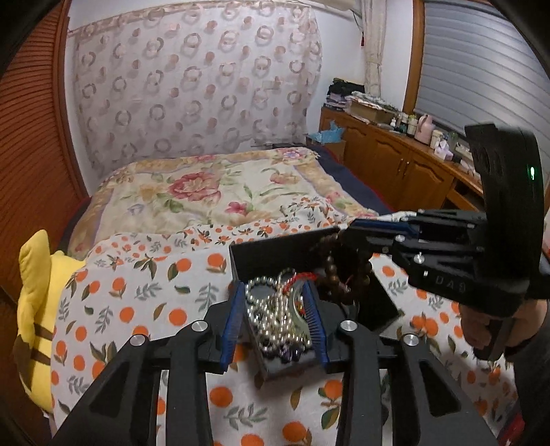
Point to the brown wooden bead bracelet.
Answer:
(344, 271)

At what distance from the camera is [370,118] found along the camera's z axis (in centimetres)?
143.4

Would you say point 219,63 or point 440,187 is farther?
point 219,63

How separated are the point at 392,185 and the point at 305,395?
63.52 inches

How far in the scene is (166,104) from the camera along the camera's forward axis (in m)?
1.390

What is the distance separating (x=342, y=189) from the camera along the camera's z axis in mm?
1010

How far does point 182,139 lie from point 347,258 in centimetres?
192.9

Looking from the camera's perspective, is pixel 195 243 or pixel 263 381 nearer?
pixel 263 381

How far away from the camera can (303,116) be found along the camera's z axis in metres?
1.902

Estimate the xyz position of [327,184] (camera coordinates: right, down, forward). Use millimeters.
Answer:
(265, -248, 1024)

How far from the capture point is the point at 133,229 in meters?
0.667

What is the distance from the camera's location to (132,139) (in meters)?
1.446

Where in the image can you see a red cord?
[303, 276]

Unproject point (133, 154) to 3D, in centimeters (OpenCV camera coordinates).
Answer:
(-130.2, -73.5, 153.8)

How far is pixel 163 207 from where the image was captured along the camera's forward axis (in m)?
0.805

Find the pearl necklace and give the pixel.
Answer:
(272, 309)

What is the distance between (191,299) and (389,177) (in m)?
1.618

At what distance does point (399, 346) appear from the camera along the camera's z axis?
0.205 feet

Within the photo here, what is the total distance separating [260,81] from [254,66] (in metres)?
0.161

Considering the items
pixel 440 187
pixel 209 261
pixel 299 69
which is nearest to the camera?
pixel 209 261
